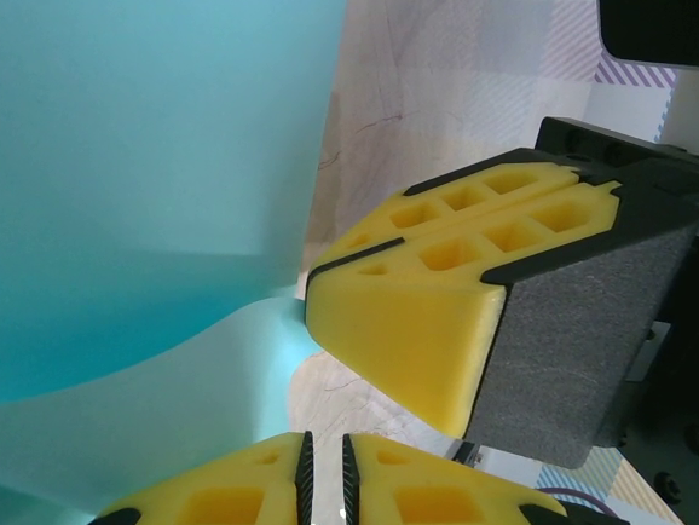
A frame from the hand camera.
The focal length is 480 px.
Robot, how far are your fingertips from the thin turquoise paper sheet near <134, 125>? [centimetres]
6.8 cm.
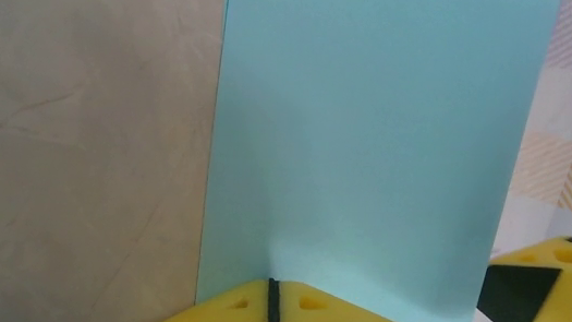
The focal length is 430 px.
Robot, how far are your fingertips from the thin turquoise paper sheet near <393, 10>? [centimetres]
6.6 cm.
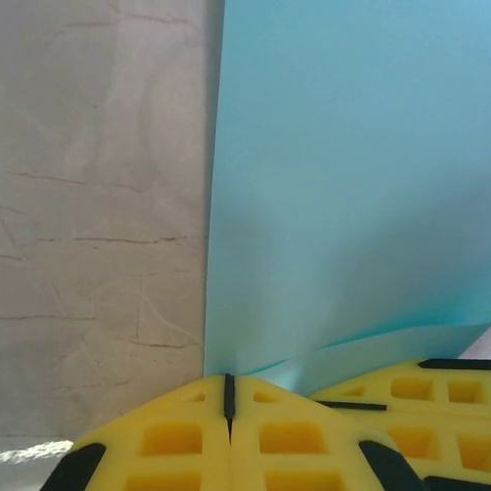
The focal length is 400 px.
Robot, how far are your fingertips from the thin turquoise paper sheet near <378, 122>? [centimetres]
6.9 cm.
